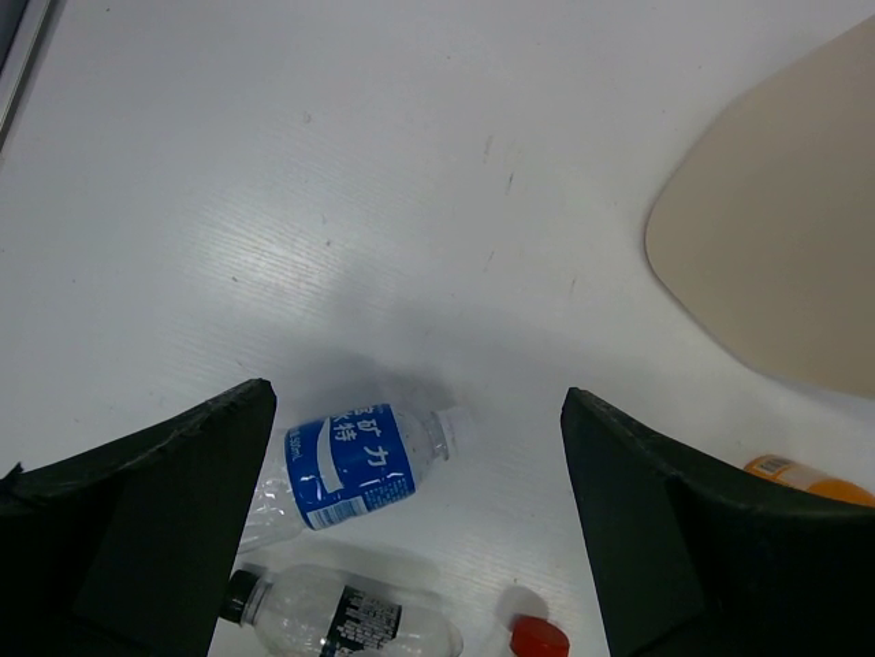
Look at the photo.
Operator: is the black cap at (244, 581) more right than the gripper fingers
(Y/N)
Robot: N
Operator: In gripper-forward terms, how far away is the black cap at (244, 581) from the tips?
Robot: around 0.5 in
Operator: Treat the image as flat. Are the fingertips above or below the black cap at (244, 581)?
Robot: above
